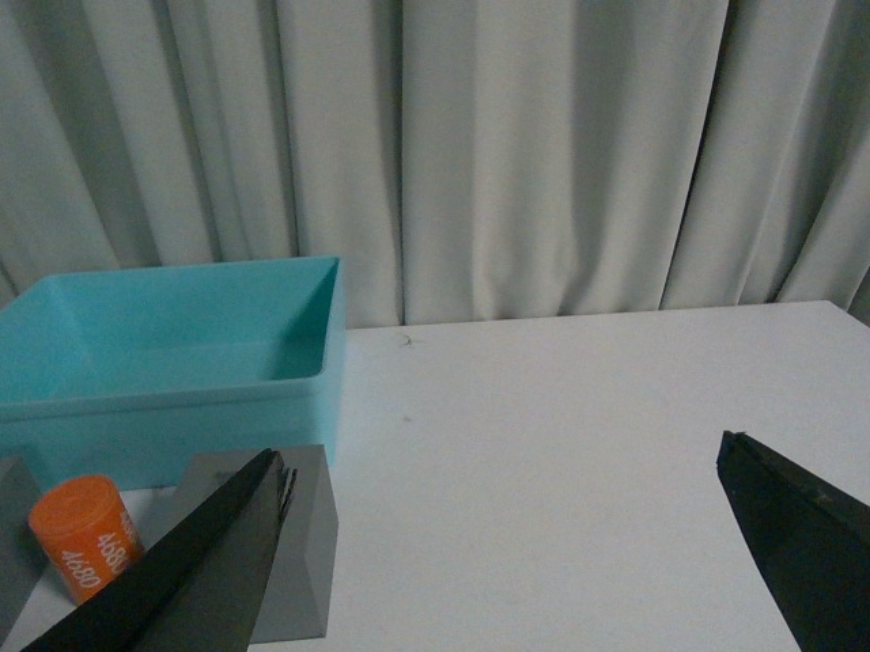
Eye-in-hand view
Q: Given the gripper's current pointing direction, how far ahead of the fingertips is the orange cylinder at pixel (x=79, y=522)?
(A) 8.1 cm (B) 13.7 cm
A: (B) 13.7 cm
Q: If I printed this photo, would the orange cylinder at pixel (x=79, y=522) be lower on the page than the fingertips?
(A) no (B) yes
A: (B) yes
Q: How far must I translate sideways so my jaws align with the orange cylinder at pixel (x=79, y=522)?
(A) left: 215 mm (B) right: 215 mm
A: (A) left: 215 mm
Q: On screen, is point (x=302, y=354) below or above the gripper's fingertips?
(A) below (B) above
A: (B) above
